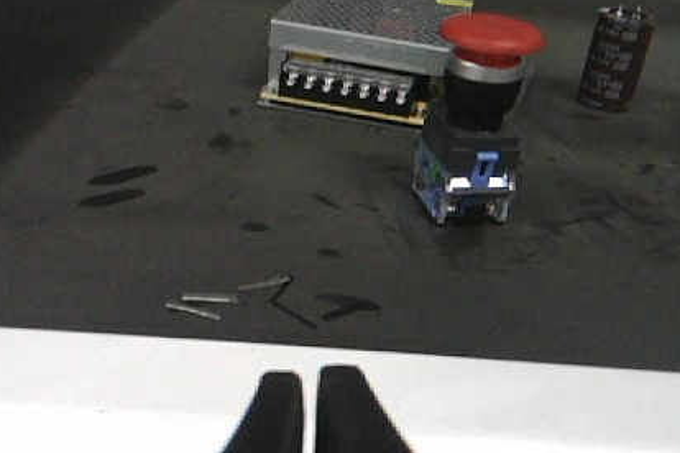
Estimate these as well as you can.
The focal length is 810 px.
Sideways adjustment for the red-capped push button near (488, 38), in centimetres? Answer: 6.8 right
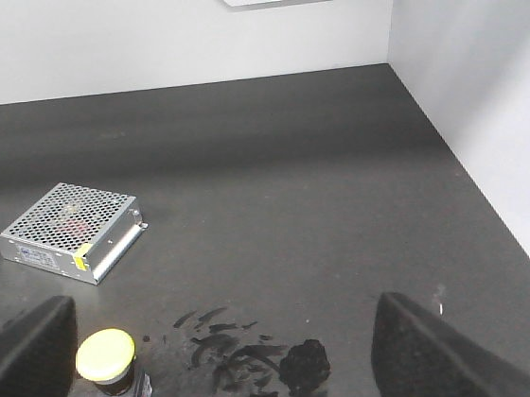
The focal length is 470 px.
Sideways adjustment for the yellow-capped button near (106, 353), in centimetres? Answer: 7.8 left
